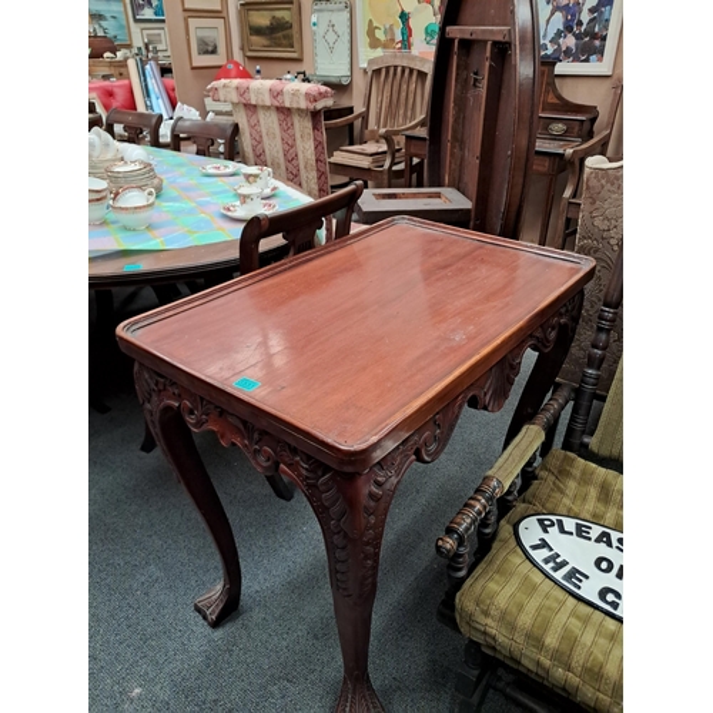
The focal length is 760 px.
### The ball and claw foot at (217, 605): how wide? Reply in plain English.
About 0.07 m, judging by the image.

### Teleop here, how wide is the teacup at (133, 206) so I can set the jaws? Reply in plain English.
It's about 0.11 m across.

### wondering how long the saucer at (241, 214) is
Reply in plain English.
I make the saucer at (241, 214) about 0.14 m.

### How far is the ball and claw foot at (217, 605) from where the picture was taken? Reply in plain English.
It's roughly 1.66 m from the lens.

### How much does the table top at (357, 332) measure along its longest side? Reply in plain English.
About 0.80 m, I think.

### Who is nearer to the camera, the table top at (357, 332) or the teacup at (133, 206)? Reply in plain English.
The table top is nearer.

